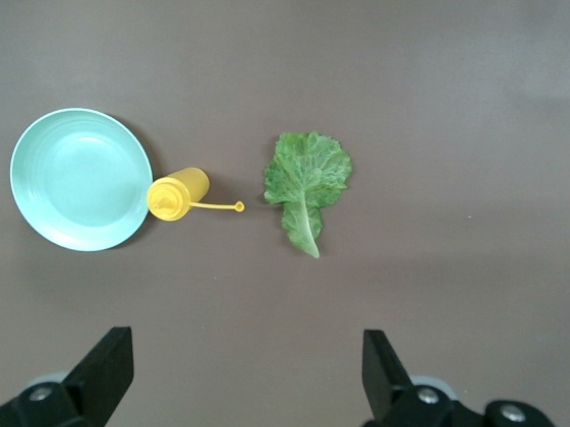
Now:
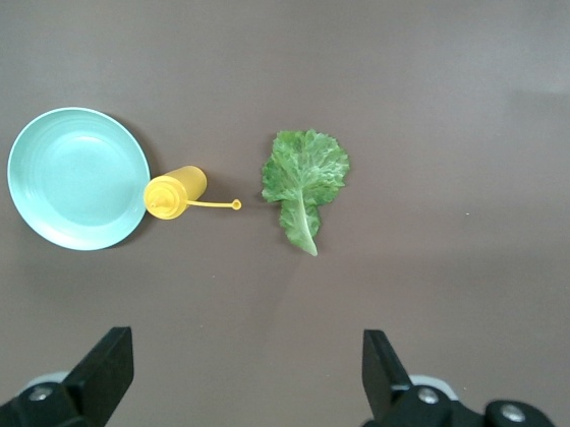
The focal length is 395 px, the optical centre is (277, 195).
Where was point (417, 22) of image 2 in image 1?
[420, 26]
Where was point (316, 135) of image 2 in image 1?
[318, 138]
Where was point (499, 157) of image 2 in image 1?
[501, 160]
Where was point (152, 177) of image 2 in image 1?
[154, 178]
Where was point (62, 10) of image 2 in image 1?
[66, 11]
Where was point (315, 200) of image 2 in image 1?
[317, 202]
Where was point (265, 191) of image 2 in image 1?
[267, 193]
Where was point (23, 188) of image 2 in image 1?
[26, 189]
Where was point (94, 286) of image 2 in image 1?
[95, 286]
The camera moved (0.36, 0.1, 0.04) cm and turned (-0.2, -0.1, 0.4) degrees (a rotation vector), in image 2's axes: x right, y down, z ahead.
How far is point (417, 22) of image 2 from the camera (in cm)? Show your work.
Match in image 1: (420, 26)
Lens distortion: small
Corrected for the turn = (420, 26) rotated by (0.2, 0.1, -0.4) degrees = (420, 23)
Disparity in x = 420 - 417 = 3 px, too small to triangulate
Estimated depth ≈ 52.2 cm
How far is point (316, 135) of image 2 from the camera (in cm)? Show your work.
Match in image 1: (318, 138)
Lens distortion: small
Corrected for the turn = (318, 138) rotated by (0.2, 0.1, -0.4) degrees = (318, 136)
Disparity in x = 318 - 316 = 2 px, too small to triangulate
Estimated depth ≈ 54.1 cm
